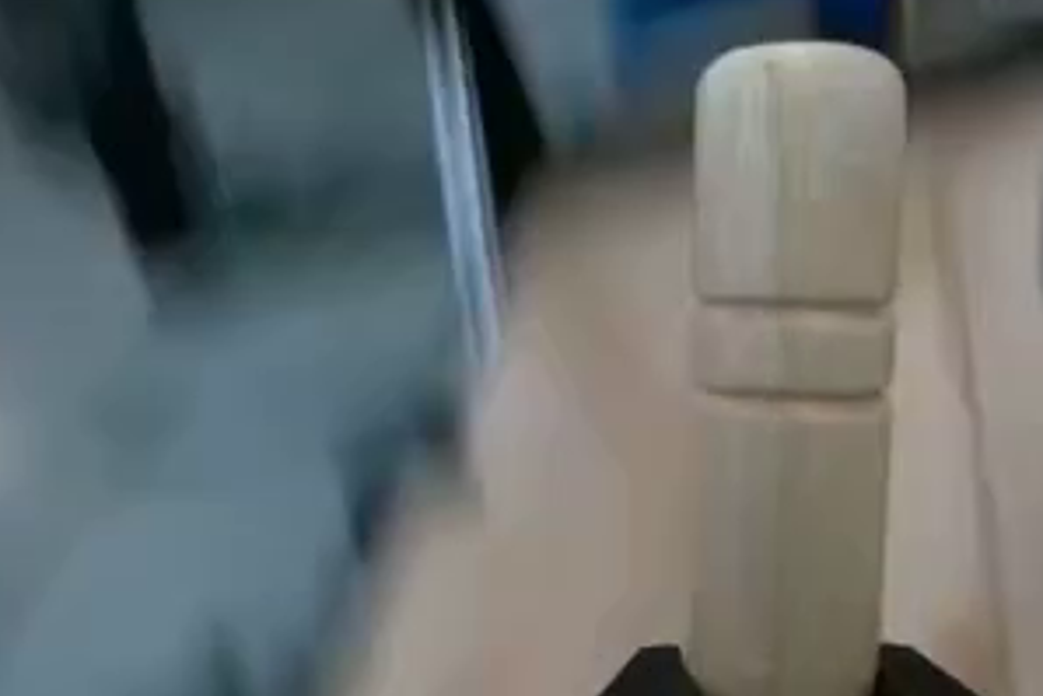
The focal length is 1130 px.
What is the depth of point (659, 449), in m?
0.446
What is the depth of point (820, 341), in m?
0.087
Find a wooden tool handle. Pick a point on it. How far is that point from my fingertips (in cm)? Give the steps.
Where the fingertips would meet: pixel (766, 689), depth ≈ 10.9 cm
Wooden tool handle: pixel (803, 103), depth ≈ 8.5 cm
Forward = object depth - fingertip depth = 8.5 - 10.9 = -2.4 cm
Right of the fingertips ≈ 0.1 cm
Down from the fingertips ≈ -4.8 cm
Total distance = sqrt(forward^2 + right^2 + down^2) = sqrt((-2.4)^2 + 0.1^2 + (-4.8)^2) = 5.4 cm
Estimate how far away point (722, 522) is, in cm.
9.1
